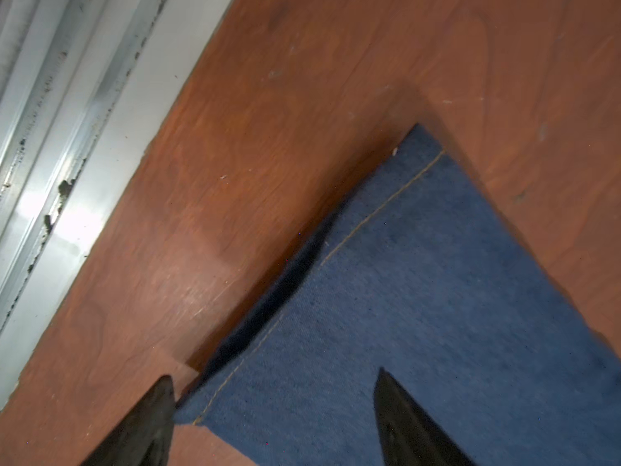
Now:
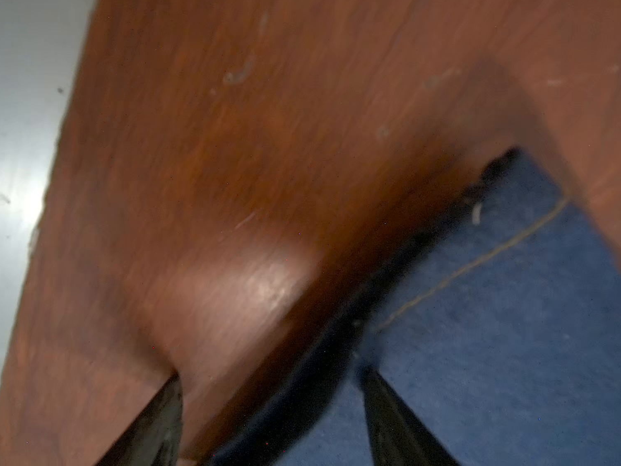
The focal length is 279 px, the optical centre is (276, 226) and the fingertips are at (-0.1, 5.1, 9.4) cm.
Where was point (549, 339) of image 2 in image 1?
[466, 278]
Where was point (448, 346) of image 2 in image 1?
[393, 269]
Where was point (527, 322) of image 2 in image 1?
[444, 253]
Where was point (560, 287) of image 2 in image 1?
[461, 226]
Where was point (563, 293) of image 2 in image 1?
[465, 233]
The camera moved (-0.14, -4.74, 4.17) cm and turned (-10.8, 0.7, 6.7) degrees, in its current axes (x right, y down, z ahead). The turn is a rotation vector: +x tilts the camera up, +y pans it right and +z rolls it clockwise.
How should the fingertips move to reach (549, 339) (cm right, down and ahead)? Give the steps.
Same point in image 1: (466, 278)
Lens distortion: small
Corrected for the turn = (466, 278) rotated by (10.8, -0.7, -6.7) degrees = (461, 203)
Disparity in y = 203 - 339 = -136 px
Pixels from centre = 203 - 226 = -23 px
Depth = (focal length * move down - pixels from centre * move ahead) / disparity = (279 * (-4.74) - (-23) * 4.17) / (-136) = (-1322.46 - (-95.91)) / (-136) = -1226.55 / (-136) = 9.0 cm
Right of the camera: about 8.8 cm
Down from the camera: about 3.4 cm
Offset = (right, down, depth) - fingertips = (8.8, 3.4, 9.0) - (-0.1, 5.1, 9.4) = (8.9, -1.7, -0.4) cm
If I closed now, would that point be between the fingertips? no
